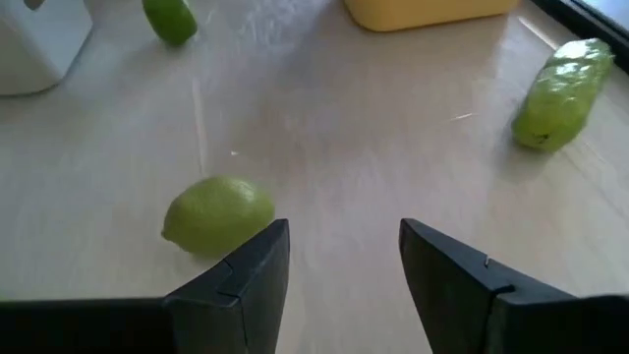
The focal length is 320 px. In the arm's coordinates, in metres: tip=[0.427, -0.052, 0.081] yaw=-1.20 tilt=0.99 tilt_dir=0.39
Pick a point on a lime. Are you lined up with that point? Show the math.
Lime: pixel (221, 211)
Spot straight below the gripper: (342, 302)
Gap right in the image ~ -0.065 m
Gap up in the image ~ 0.037 m
Image right, in the arm's axes = (cos(yaw), sin(yaw)) = (cos(-1.20), sin(-1.20)) = (0.362, -0.932)
Image up, in the arm's axes = (-sin(yaw), cos(yaw)) = (0.932, 0.362)
Move = gap right * image right + gap up * image up = -0.065 * (0.362, -0.932) + 0.037 * (0.932, 0.362) = (0.011, 0.074) m
Goal = tip + move = (0.427, -0.052) + (0.011, 0.074) = (0.438, 0.022) m
Length of the move = sqrt(0.011**2 + 0.074**2) = 0.075 m
Lined up (within 0.02 m)? 0.075 >= 0.02, so no
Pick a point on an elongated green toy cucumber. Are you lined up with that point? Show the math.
Elongated green toy cucumber: pixel (551, 119)
Spot straight below the gripper: (342, 302)
Gap right in the image ~ 0.144 m
Gap up in the image ~ 0.107 m
Image right, in the arm's axes = (cos(yaw), sin(yaw)) = (cos(-1.20), sin(-1.20)) = (0.362, -0.932)
Image up, in the arm's axes = (-sin(yaw), cos(yaw)) = (0.932, 0.362)
Move = gap right * image right + gap up * image up = 0.144 * (0.362, -0.932) + 0.107 * (0.932, 0.362) = (0.152, -0.095) m
Goal = tip + move = (0.427, -0.052) + (0.152, -0.095) = (0.579, -0.147) m
Length of the move = sqrt(0.152**2 + (-0.095)**2) = 0.179 m
Lined up (within 0.02 m)? 0.179 >= 0.02, so no
